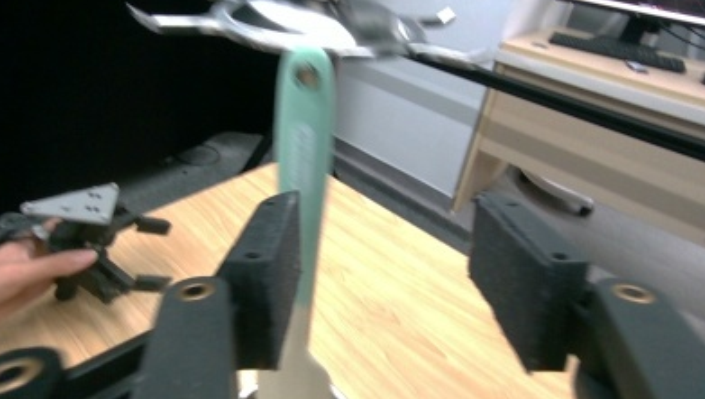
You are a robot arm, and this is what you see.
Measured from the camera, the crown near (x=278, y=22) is 0.14 metres away.
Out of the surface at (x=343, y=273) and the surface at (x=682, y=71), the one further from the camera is the surface at (x=682, y=71).
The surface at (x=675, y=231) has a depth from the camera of 1.23 metres.
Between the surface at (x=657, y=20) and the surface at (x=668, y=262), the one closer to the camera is the surface at (x=657, y=20).
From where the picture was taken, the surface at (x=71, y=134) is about 1.39 metres away.
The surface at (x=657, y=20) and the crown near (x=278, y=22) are 1.61 metres apart.
